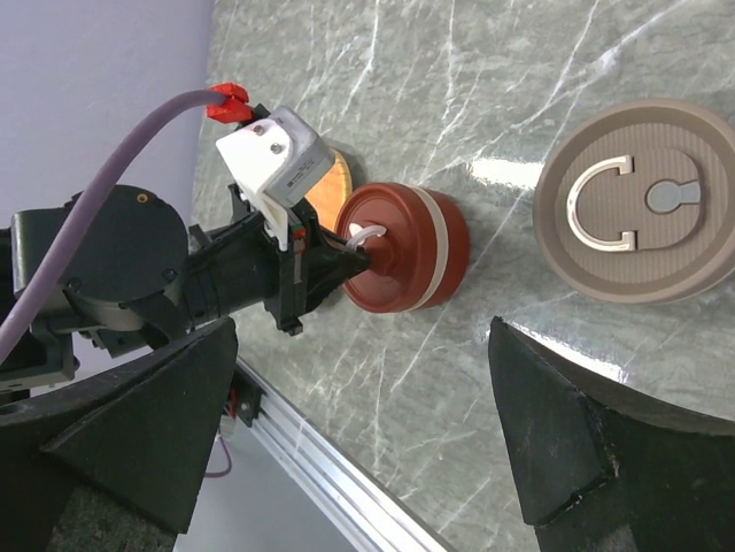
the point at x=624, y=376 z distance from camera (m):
0.314
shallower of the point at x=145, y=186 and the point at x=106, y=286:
point at x=106, y=286
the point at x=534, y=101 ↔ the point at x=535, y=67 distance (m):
0.028
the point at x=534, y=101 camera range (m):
0.362
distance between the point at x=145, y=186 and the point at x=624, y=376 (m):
0.842
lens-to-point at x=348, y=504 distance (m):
0.530
